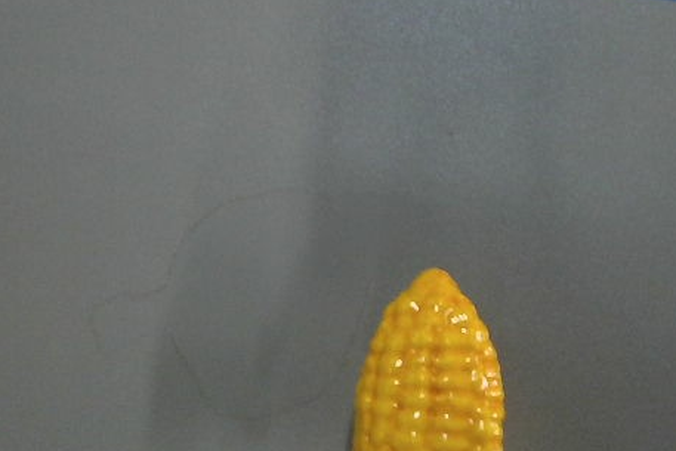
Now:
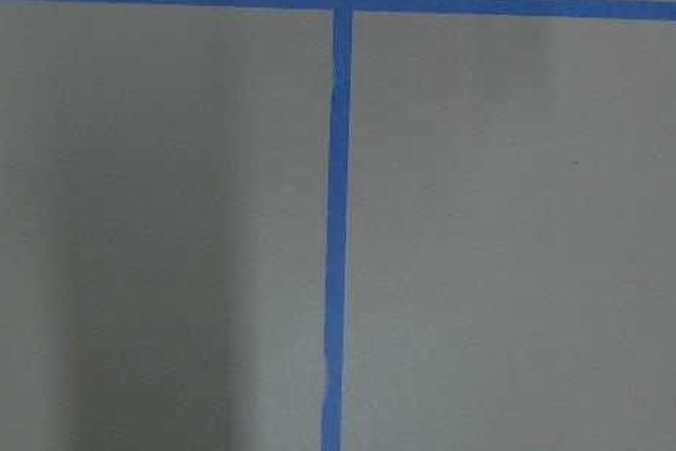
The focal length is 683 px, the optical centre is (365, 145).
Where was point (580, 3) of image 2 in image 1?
out of view
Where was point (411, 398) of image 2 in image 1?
out of view
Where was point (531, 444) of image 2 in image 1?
out of view
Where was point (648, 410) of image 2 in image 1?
out of view
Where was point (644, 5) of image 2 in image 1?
out of view
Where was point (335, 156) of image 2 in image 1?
out of view
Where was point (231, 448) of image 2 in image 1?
out of view
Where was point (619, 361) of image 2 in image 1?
out of view
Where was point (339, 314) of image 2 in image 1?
out of view
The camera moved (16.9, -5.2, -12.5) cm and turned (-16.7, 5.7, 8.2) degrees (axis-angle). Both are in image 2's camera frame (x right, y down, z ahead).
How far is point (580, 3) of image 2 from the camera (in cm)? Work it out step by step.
Match in image 1: out of view, so can't triangulate
Estimated depth ~ 35.5 cm
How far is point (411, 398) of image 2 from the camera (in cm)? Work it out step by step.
Match in image 1: out of view, so can't triangulate
Estimated depth ~ 35.4 cm
